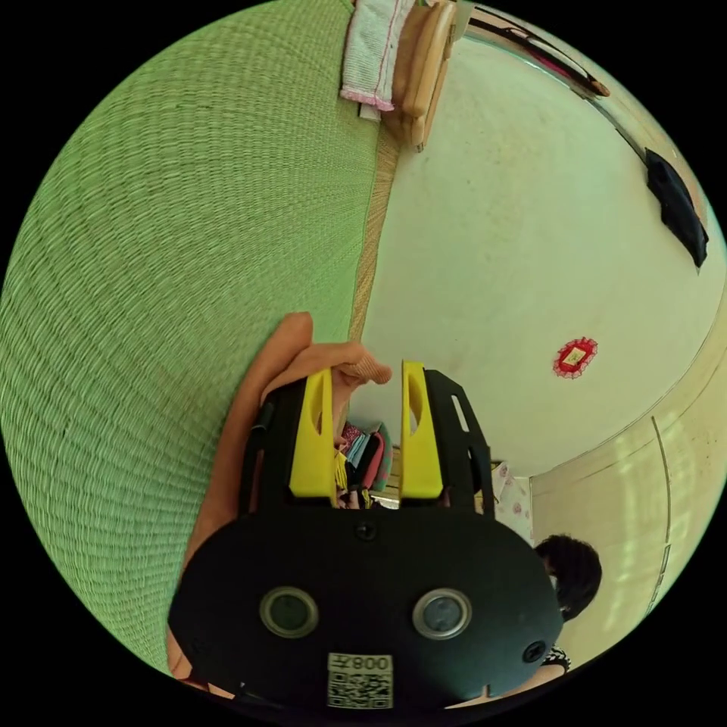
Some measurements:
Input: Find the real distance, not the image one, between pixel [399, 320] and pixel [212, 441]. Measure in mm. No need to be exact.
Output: about 966 millimeters
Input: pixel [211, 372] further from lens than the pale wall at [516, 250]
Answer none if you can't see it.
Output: no
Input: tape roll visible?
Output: no
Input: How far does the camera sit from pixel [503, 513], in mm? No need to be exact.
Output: about 1664 millimeters
